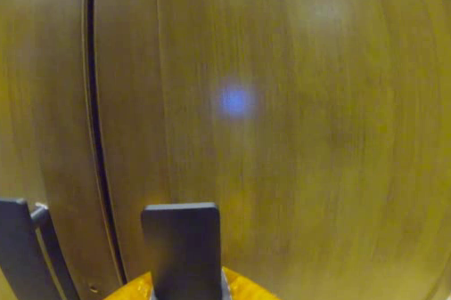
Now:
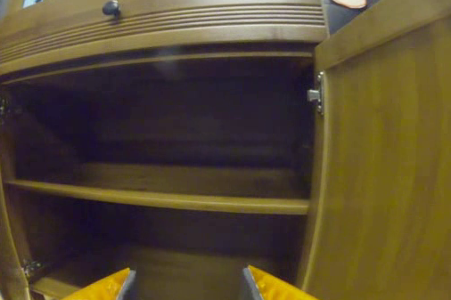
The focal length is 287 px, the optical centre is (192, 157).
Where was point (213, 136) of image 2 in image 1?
hidden
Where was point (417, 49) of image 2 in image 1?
moved
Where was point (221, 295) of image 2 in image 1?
out of view
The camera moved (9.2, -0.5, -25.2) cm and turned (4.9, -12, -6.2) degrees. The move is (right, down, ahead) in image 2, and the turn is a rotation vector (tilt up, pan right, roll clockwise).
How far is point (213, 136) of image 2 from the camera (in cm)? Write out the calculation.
Same point in image 1: hidden, so can't triangulate
Depth ≈ 66.1 cm
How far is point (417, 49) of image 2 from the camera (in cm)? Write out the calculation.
Same point in image 1: it moved, so can't triangulate
Depth ≈ 11.2 cm
